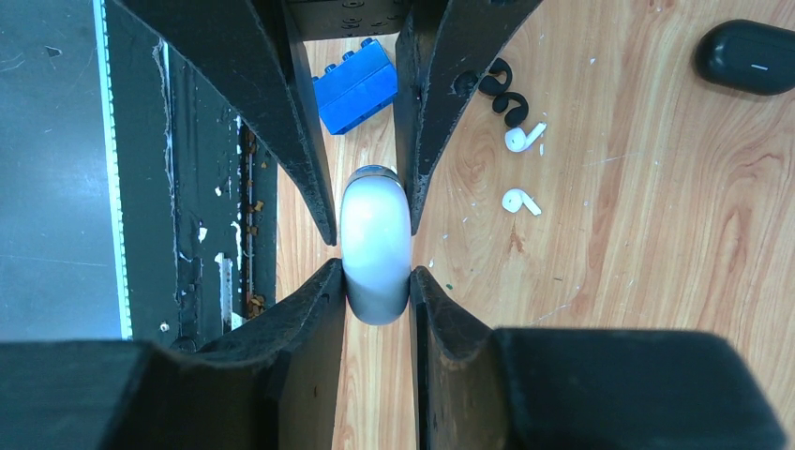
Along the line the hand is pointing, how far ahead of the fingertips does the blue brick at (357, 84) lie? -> Around 6.9 in.
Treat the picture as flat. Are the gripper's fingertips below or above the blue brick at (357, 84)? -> Below.
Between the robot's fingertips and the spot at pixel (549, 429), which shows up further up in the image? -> The robot's fingertips.
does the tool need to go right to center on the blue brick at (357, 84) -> No.
